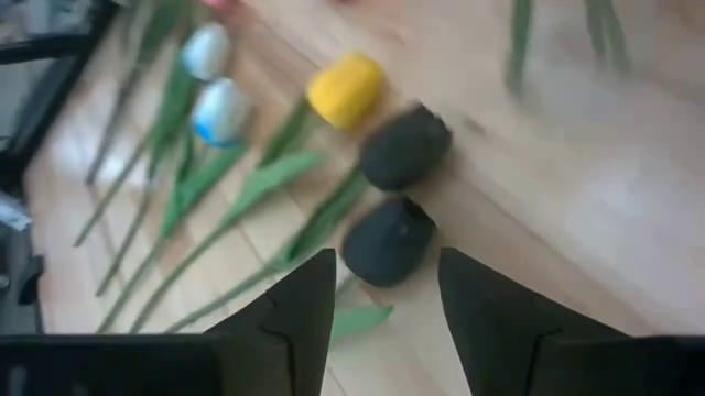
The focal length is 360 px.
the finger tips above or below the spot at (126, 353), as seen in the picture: above
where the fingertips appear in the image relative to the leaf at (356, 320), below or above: above
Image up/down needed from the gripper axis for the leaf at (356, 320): down
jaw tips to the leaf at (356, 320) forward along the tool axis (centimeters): 5.6
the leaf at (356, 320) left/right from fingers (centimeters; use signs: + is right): -0.9
